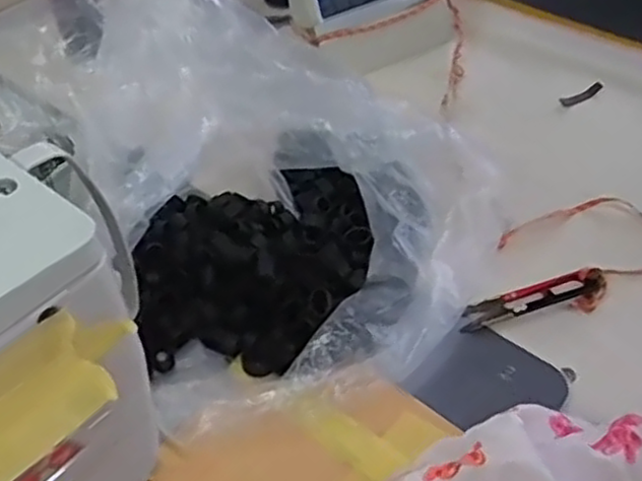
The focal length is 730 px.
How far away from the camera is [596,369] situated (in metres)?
0.482

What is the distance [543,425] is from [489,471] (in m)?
0.081

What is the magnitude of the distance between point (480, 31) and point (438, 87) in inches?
3.26

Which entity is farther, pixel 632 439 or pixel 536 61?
pixel 536 61

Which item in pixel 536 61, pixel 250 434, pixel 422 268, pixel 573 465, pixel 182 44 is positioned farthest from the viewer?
pixel 536 61

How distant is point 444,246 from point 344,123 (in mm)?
114

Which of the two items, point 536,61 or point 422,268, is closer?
point 422,268

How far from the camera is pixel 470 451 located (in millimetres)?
354

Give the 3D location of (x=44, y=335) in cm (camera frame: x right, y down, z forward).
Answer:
(-8.2, 2.8, 22.2)

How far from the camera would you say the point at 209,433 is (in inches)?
17.61

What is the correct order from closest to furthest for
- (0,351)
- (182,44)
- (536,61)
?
(0,351)
(182,44)
(536,61)

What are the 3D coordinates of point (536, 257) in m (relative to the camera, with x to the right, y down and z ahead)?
(0.167, 0.013, 0.561)

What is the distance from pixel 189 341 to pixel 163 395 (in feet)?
0.148

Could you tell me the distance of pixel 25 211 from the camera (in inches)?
9.06

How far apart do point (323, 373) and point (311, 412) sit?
2.6 centimetres

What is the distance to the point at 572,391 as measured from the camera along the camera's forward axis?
0.476 metres

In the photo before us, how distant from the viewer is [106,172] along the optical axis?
1.536ft

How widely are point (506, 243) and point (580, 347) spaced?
101 millimetres

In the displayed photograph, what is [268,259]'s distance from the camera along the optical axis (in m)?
0.511

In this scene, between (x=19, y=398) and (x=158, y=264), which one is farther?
(x=158, y=264)

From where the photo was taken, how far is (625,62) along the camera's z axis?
70.1 cm

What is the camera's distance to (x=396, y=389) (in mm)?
461

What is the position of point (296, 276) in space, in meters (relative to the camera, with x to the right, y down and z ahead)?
(-0.017, 0.024, 0.496)
